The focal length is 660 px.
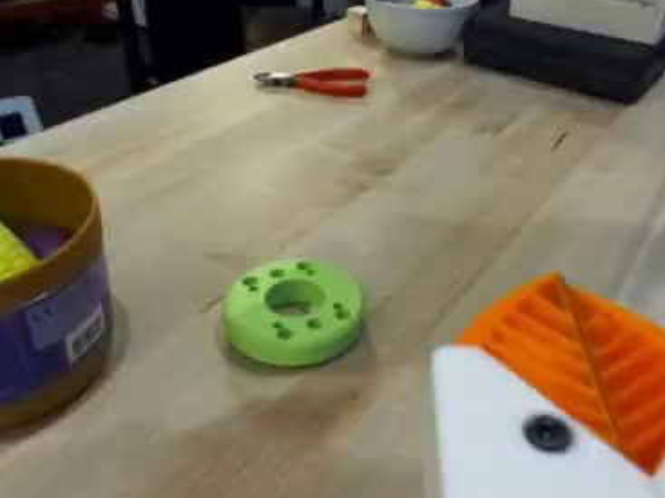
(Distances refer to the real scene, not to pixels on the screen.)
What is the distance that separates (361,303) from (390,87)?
43.4cm

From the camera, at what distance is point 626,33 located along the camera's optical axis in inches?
29.62

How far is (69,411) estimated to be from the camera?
37.5 cm

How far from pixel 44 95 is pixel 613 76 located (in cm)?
286.6

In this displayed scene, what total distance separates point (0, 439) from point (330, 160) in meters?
0.365

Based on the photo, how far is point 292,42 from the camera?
915 mm

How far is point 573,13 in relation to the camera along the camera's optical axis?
0.776m

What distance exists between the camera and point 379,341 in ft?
1.370

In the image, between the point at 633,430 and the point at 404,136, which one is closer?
the point at 633,430

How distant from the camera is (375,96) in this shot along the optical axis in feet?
2.485

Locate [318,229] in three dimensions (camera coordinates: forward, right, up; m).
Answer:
(0.528, -0.011, 0.016)

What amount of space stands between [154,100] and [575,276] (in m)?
0.488

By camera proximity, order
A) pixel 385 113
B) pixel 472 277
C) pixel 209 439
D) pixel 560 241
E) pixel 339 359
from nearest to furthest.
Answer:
pixel 209 439, pixel 339 359, pixel 472 277, pixel 560 241, pixel 385 113

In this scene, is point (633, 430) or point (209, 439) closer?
point (633, 430)

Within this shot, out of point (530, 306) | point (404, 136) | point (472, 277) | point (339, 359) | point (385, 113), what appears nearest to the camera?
point (530, 306)

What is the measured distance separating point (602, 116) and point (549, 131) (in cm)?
8.4

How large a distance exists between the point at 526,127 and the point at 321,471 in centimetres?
47.9

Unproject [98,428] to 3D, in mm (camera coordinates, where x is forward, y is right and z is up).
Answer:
(365, -124, -96)

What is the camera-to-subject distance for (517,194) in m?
0.572

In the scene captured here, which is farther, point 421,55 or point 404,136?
point 421,55

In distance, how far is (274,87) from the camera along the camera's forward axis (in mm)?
774

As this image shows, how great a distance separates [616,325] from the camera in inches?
5.59

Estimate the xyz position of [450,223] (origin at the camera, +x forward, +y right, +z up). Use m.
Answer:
(0.532, 0.097, 0.021)
